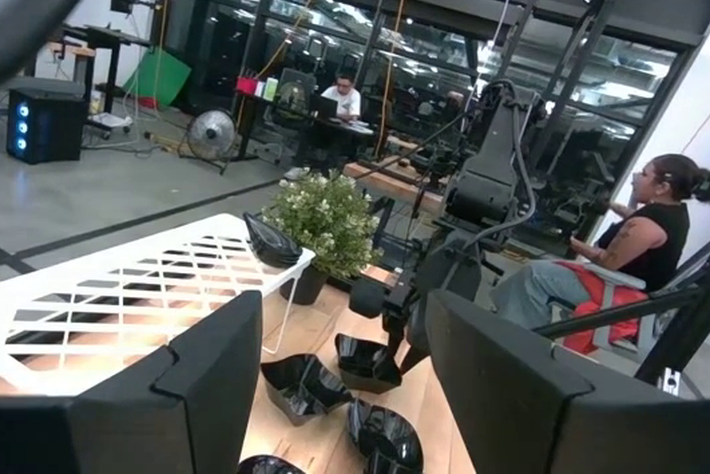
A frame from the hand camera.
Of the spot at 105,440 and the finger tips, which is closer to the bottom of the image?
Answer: The spot at 105,440
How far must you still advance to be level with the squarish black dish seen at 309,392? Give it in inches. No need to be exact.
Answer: 12 in
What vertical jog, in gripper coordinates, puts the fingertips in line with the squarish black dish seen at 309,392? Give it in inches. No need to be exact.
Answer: Down by 11 in
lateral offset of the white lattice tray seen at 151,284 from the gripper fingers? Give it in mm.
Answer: Left by 150 mm
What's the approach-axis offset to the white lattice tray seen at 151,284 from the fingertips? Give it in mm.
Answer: 251 mm
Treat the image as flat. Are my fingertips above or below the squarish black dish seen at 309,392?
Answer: Above
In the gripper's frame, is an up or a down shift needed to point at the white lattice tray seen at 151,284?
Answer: Down
